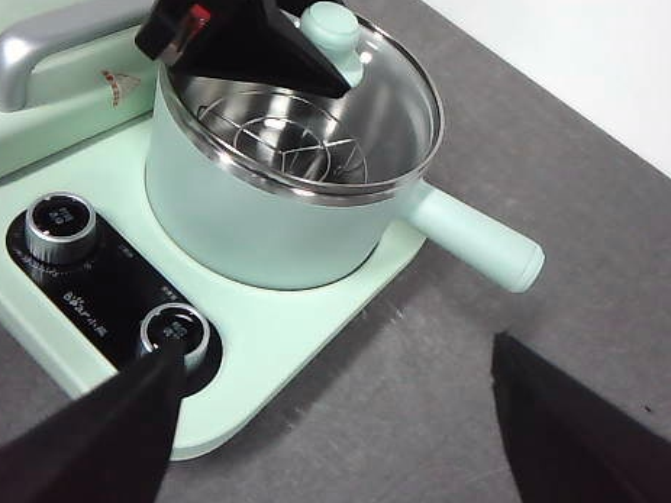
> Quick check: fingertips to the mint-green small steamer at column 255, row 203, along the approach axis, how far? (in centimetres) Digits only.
18.9
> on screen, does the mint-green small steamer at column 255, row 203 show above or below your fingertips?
above
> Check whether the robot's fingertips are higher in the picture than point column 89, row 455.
yes
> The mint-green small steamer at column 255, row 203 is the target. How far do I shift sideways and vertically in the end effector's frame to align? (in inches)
1.6 left, then 1.7 down
